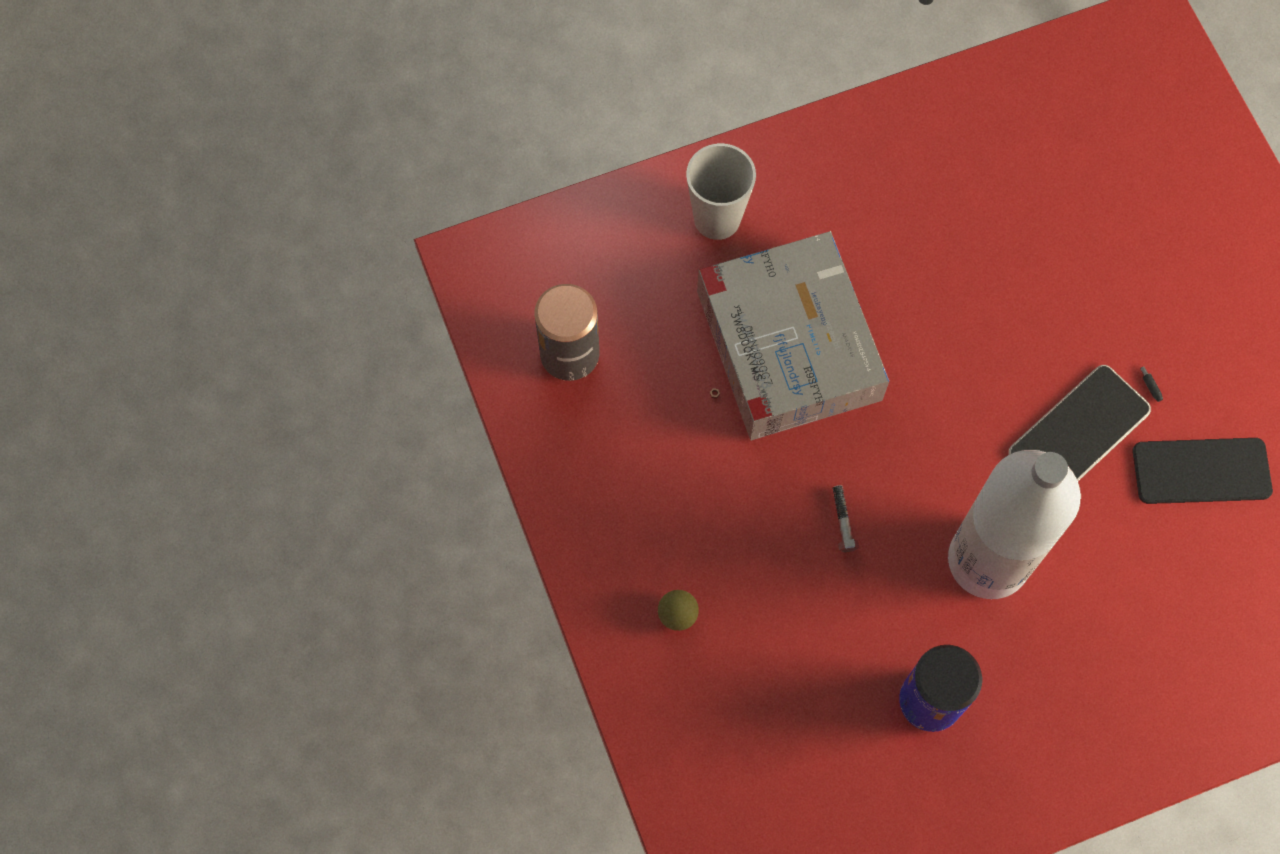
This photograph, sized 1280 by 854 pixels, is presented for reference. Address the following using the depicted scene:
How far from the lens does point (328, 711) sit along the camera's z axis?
9.148 feet

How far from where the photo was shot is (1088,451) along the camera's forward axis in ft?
6.481

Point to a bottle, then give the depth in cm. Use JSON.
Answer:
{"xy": [1013, 523], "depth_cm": 170.6}

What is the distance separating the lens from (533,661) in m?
2.814

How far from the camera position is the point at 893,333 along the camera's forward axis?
203.1 cm

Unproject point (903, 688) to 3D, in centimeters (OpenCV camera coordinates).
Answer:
(27.0, 26.8, 186.2)

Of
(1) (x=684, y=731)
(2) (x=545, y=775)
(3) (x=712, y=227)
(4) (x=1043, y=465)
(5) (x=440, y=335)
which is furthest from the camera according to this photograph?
(5) (x=440, y=335)

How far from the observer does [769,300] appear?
1977 mm

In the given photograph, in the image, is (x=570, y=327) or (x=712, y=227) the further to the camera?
(x=712, y=227)

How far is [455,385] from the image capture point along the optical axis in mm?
2967

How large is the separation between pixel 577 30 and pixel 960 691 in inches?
69.30

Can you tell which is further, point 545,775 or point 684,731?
point 545,775

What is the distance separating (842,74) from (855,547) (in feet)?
4.727

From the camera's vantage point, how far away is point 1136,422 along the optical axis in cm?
198.7

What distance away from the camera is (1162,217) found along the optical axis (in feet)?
6.820

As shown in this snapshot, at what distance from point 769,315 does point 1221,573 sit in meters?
0.554

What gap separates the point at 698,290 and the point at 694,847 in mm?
609

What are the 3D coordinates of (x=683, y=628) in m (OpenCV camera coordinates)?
(0.045, 0.210, 1.892)

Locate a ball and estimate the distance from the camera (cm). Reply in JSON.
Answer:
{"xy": [678, 610], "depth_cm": 188.1}
